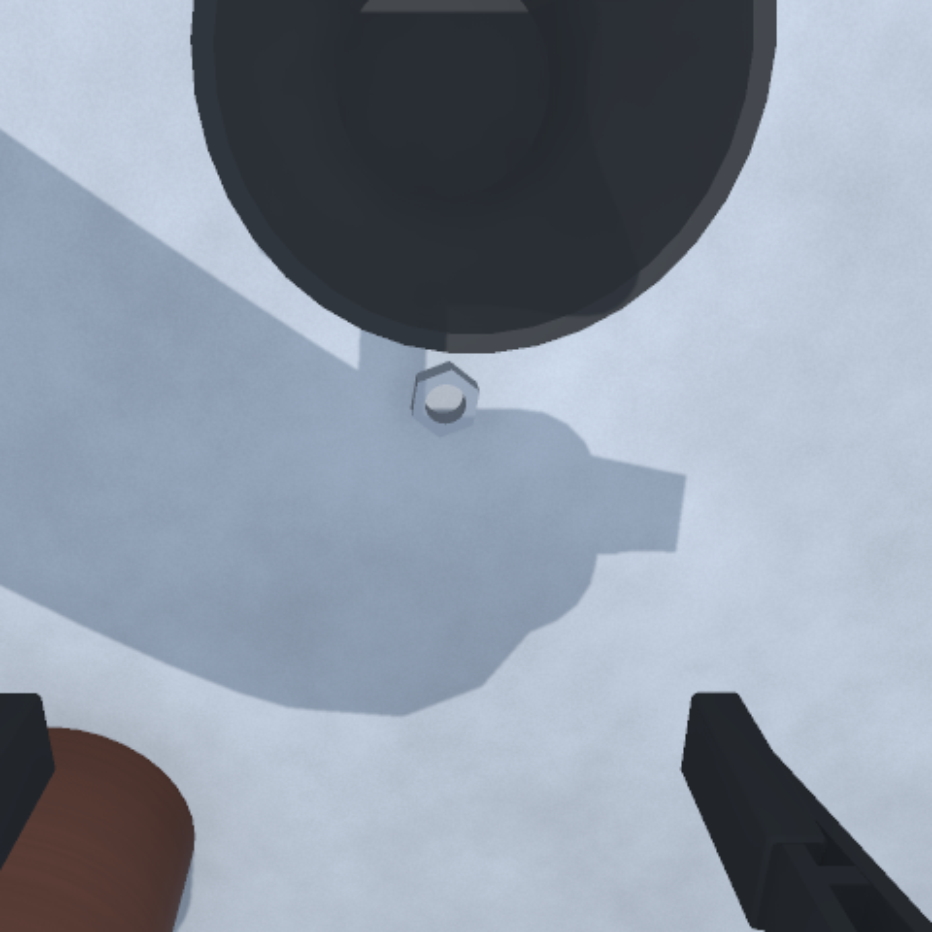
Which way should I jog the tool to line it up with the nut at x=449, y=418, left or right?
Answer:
right
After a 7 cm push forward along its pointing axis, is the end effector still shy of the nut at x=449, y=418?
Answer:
yes
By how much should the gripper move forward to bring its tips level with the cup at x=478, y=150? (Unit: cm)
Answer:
approximately 11.6 cm
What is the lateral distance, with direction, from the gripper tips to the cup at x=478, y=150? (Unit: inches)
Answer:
right by 0.9 in
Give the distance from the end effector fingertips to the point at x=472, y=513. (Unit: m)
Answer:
approximately 0.128 m
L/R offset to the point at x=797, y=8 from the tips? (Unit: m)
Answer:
right by 0.093 m
